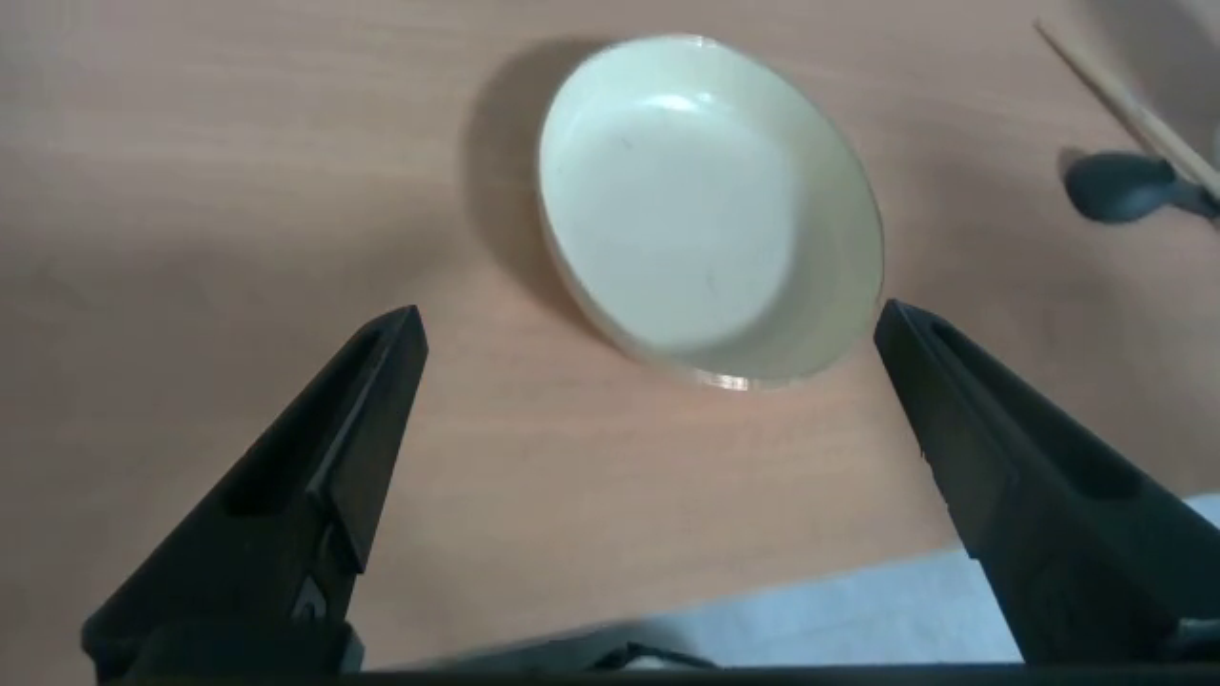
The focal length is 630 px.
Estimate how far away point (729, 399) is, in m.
0.234
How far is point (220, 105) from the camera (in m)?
0.197
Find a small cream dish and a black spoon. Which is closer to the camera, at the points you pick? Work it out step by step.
Small cream dish: pixel (710, 201), depth ≈ 25.2 cm
Black spoon: pixel (1125, 185), depth ≈ 33.2 cm
Compare the depths: 25.2 < 33.2
Closer: small cream dish
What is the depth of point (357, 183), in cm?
20.6
